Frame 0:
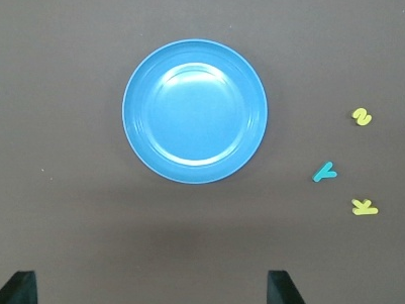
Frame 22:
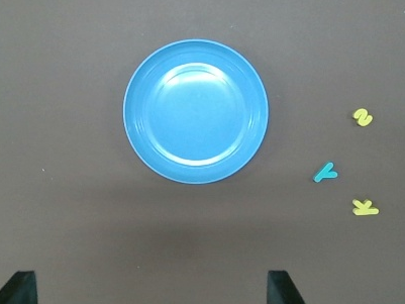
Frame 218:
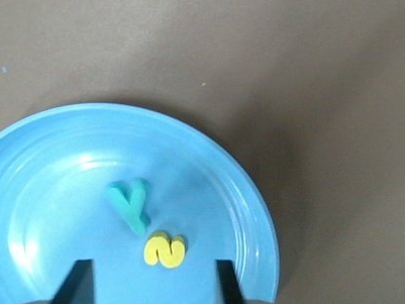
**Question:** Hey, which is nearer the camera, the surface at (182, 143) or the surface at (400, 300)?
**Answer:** surface at (182, 143)

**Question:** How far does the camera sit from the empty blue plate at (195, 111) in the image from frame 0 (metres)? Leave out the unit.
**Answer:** 0.550

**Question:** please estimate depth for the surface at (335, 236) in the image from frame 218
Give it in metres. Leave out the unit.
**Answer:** 0.253

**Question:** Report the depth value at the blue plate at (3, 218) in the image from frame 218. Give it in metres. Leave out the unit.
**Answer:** 0.235

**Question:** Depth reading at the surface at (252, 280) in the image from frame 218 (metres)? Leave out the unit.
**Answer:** 0.240

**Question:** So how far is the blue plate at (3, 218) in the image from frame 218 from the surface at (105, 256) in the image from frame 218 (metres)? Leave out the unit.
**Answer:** 0.067

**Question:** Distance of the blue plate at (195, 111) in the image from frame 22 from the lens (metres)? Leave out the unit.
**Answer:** 0.550

